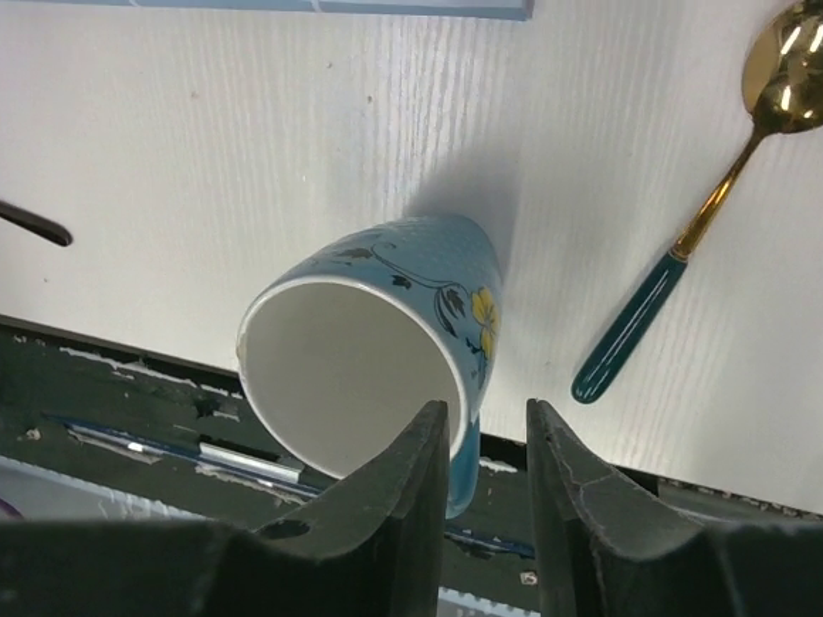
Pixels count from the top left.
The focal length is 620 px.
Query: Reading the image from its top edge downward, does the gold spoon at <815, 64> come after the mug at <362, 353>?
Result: No
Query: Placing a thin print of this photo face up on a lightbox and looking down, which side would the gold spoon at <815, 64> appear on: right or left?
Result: Right
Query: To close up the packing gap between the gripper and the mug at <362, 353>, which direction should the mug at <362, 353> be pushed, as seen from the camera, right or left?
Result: Right
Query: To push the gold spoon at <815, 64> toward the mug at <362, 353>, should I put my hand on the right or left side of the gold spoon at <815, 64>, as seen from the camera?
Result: Right
